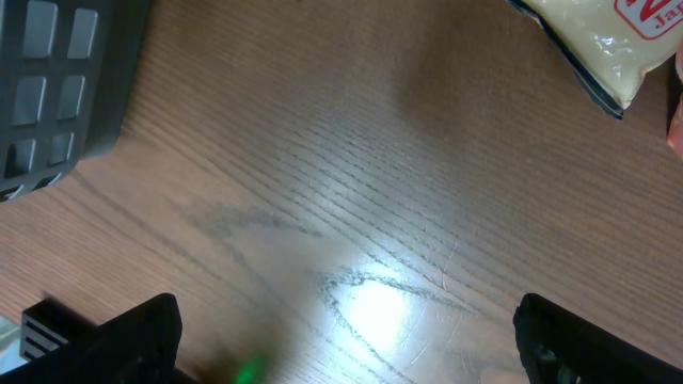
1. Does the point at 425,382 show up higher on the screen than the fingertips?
No.
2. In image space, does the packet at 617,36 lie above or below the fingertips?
In the camera image, the packet at 617,36 is above the fingertips.
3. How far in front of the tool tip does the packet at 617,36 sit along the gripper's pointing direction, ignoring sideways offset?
About 2.9 in.
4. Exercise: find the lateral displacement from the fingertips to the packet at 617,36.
4.1 in to the right, approximately.
